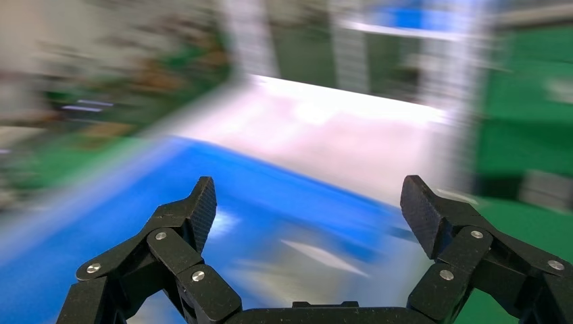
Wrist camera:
From where the picture was taken, the surface at (151,268) is about 0.101 m away.
Comparing the surface at (135,256) and the surface at (228,309), the smaller distance from the camera belongs to the surface at (228,309).
The vector from the surface at (151,268) to the surface at (512,288) has a length of 0.122 m.
The surface at (512,288) lies at roughly 0.097 m from the camera.
Weighing the surface at (78,302) against the surface at (501,248) for camera distance, the nearer is the surface at (78,302).
